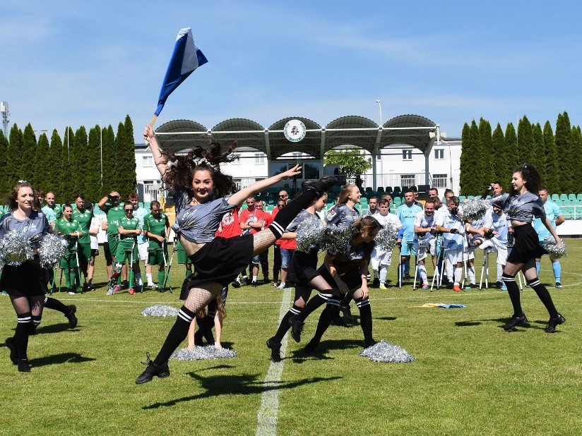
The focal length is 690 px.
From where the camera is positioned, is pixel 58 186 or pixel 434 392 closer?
pixel 434 392

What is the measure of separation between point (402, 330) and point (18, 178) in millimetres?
45461

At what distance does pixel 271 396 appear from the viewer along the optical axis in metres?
5.99

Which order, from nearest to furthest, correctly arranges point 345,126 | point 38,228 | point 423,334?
point 38,228 → point 423,334 → point 345,126

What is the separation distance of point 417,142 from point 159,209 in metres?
28.9

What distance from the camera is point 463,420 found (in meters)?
5.18

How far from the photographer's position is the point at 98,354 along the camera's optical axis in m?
8.06

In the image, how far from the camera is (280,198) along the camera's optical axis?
1585cm

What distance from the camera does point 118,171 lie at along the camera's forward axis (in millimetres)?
49381

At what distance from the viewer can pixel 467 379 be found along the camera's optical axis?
21.3ft

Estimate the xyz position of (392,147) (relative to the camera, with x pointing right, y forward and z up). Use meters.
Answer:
(6.35, 43.33, 4.45)

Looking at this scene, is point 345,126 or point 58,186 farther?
point 58,186

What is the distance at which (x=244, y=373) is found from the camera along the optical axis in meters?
6.98

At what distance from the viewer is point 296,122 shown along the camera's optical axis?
39.0 metres

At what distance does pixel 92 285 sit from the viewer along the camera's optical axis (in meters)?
16.5

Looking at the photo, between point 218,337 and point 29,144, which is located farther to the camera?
point 29,144

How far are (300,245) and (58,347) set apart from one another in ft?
12.1

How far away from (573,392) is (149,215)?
1091cm

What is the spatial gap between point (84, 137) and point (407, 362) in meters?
46.2

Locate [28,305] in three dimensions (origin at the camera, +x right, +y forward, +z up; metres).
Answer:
(-2.77, 7.30, -0.93)

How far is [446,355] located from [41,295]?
4473 millimetres

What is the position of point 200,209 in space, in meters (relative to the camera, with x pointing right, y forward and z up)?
(-0.77, 5.90, 0.07)

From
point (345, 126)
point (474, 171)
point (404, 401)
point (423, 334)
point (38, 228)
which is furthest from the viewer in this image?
point (474, 171)
